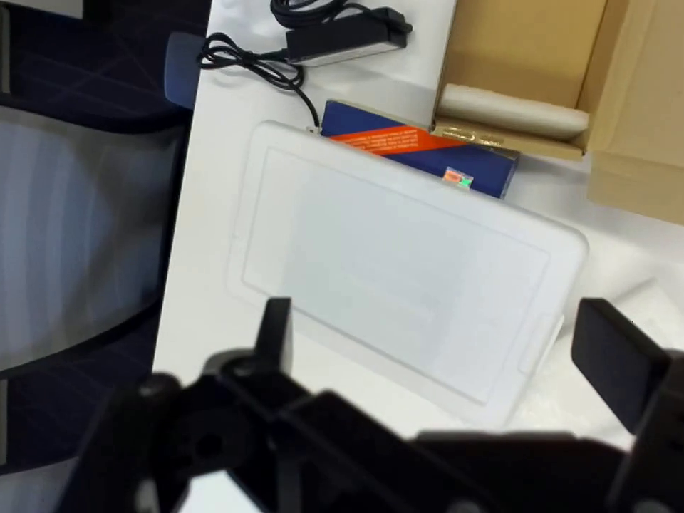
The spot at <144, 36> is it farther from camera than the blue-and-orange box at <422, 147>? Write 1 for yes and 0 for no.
1

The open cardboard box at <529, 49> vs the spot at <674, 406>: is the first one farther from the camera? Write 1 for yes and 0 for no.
1

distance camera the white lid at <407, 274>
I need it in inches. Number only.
19.0

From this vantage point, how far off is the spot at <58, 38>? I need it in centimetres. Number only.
177.1

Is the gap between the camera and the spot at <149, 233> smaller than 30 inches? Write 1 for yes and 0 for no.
0

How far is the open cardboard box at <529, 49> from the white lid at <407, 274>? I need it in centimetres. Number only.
21.4

